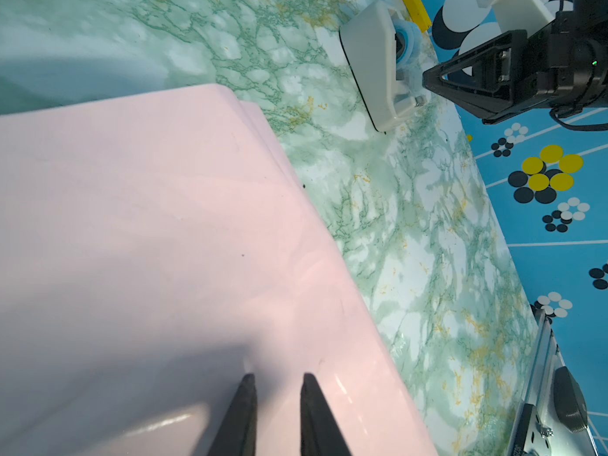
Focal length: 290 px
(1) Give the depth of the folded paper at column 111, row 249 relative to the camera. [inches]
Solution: Somewhere near 3.1 in.
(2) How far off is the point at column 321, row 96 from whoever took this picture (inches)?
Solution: Somewhere near 11.3 in.
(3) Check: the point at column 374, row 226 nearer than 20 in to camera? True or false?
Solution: True.
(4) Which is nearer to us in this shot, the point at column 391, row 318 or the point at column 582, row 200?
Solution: That would be the point at column 391, row 318.
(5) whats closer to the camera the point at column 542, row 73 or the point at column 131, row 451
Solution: It looks like the point at column 131, row 451 is nearer.
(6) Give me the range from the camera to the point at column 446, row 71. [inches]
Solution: 12.1 in, roughly.
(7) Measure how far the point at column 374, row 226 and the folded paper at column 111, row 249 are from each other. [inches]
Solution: About 10.0 in apart.
